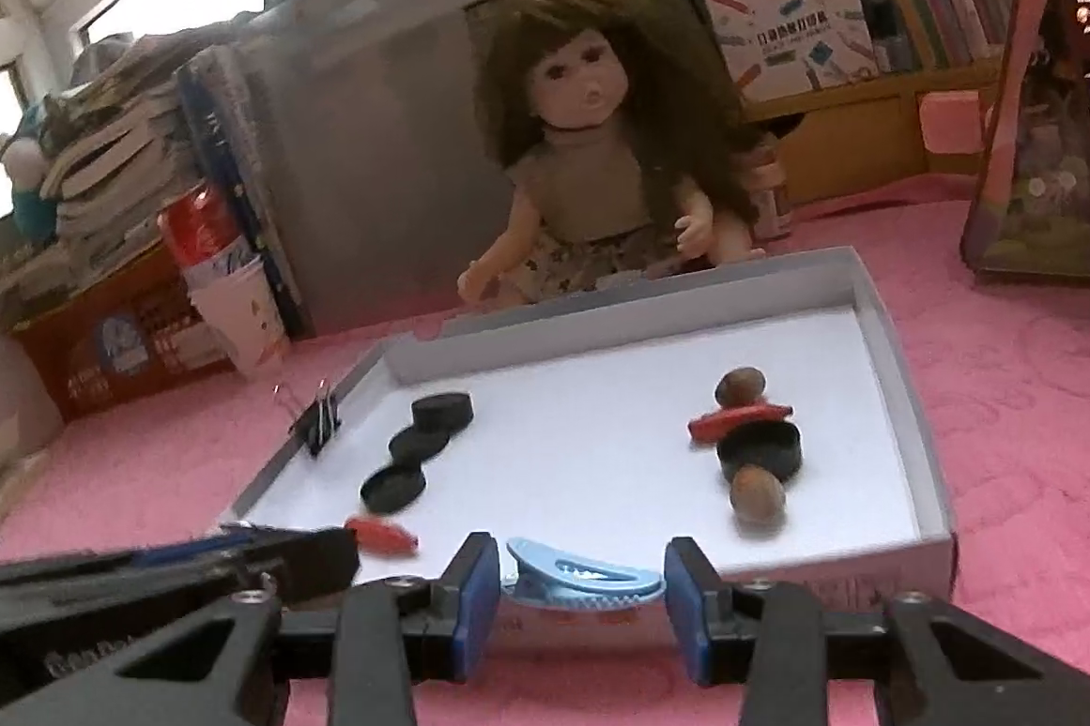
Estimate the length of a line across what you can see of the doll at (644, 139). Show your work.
Real size ≈ 19.2 cm
Edges: (488, 144), (758, 136)
Size in the image = √((758 - 488)² + (144 - 136)²) = 270 px
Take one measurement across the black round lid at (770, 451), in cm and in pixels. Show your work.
Real size ≈ 3.4 cm
Edges: (717, 451), (801, 451)
Size in the image = 801 - 717 = 84 px
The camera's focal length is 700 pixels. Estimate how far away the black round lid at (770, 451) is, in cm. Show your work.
Distance = focal length · real size / size in the image = 700 · 3.4 / 84 = 28.3 cm
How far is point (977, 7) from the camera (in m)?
0.44
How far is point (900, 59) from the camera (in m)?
0.46
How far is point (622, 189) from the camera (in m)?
0.46
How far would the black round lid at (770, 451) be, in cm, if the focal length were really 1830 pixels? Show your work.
Distance = focal length · real size / size in the image = 1830 · 3.4 / 84 = 74.1 cm
